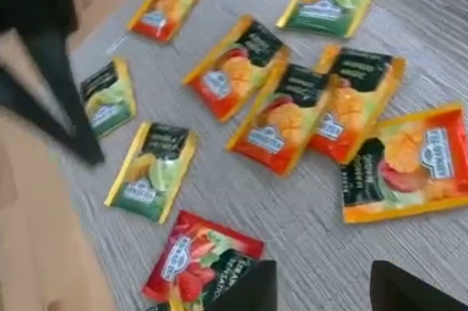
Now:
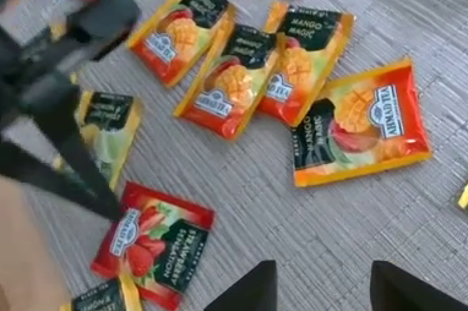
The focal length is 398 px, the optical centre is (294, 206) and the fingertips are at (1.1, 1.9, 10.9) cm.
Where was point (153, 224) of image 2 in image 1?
[204, 252]
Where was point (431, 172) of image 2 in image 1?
out of view
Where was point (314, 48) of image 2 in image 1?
[365, 89]
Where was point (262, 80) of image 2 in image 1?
[314, 118]
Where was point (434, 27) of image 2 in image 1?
out of view
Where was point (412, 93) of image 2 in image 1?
[462, 136]
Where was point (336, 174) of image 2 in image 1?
[385, 212]
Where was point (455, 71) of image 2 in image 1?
out of view
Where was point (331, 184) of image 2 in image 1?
[380, 222]
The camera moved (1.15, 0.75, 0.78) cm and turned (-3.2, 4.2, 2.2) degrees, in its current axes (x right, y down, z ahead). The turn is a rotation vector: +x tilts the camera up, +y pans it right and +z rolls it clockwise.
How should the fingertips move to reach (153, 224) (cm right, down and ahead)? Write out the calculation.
Match in image 1: (204, 252)
Lens distortion: small
With the camera's turn undone = (204, 252) rotated by (3.2, -4.2, -2.2) degrees = (175, 234)
Disparity in x = 175 - 153 = 22 px
Pixels from centre = 175 - 294 = -119 px
Depth = (focal length · move right - pixels from centre · move ahead) / disparity = (398 · 1.15 - (-119) · 0.78) / 22 = (457.7 - (-92.82)) / 22 = 550.52 / 22 = 25.0 cm
Right of the camera = (x - centre x) · depth / focal length = (153 - 294) · 25.0 / 398 = -8.9 cm
Down from the camera = (y - centre y) · depth / focal length = (224 - 206) · 25.0 / 398 = 1.1 cm
Offset = (right, down, depth) - fingertips = (-8.9, 1.1, 25.0) - (1.1, 1.9, 10.9) = (-10.0, -0.8, 14.1) cm
If I closed now, would that point be between the fingertips? no
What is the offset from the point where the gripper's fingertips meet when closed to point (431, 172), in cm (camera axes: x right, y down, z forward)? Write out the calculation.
Match in image 1: out of view, so can't triangulate
Depth ≈ 21.2 cm
Right of the camera = (x - centre x) · depth / focal length = (431 - 294) · 21.2 / 398 = 7.3 cm
Down from the camera = (y - centre y) · depth / focal length = (172 - 206) · 21.2 / 398 = -1.8 cm
Offset = (right, down, depth) - fingertips = (7.3, -1.8, 21.2) - (1.1, 1.9, 10.9) = (6.2, -3.7, 10.3) cm
If I closed now, would that point be between the fingertips? no
